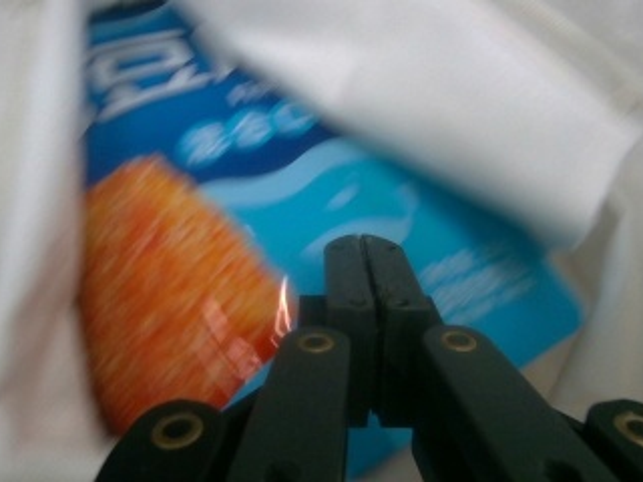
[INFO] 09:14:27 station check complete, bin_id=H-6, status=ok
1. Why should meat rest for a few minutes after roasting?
Resting helps the meat hold on to its juices when it is cut.
2. Please report the distance between the lens and point (107, 227). (in cm) Answer in JSON.
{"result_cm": 12.1}
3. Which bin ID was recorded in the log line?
H-6
4. Measure the straight-line distance from point (268, 167) to the packet @ (195, 272). (in cm) Answer in JSON.
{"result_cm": 3.7}
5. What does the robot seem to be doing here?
Reaching for a packet among white cloth
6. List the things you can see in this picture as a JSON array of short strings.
["blue packet with an orange food picture", "white cloth", "black gripper"]
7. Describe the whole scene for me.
A black gripper points toward a shiny blue packet with a picture of a crumbly orange food on it. The packet is partly covered by white fabric, which also surrounds it. The image is rather blurry.
